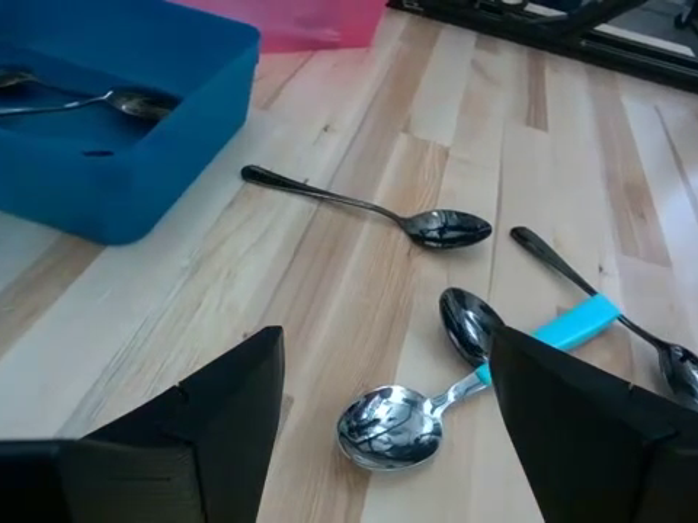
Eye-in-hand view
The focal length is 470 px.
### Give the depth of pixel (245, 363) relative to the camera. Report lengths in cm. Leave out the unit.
8.4

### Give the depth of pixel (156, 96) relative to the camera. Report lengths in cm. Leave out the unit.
35.2

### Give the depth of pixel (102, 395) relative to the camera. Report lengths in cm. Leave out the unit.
20.7

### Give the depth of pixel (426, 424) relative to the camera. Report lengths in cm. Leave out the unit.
21.0

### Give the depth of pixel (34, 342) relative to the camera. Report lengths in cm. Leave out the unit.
21.9

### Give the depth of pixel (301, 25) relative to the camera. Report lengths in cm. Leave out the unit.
46.3

